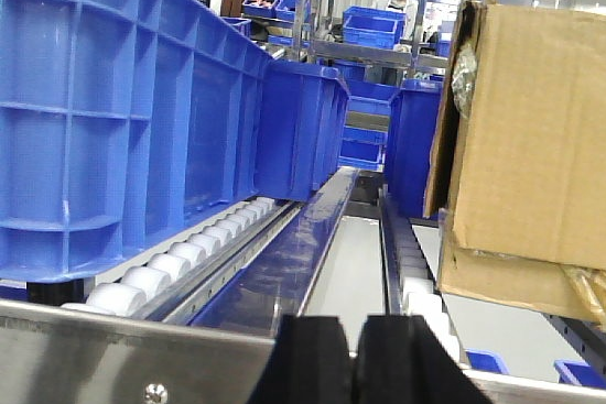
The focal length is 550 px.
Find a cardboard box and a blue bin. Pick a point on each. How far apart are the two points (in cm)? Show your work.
Cardboard box: at (573, 148), depth ≈ 32.1 cm
Blue bin: at (122, 115), depth ≈ 29.0 cm
Gap in the image plane ≈ 25.0 cm
Depth gap = 32.1 − 29.0 = 3.1 cm
Total distance = √(gap in the image plane² + depth gap²) = √(25.0² + 3.1²) = 25.2 cm
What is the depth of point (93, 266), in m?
0.281
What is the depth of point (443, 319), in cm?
33.5
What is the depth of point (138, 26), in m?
0.291
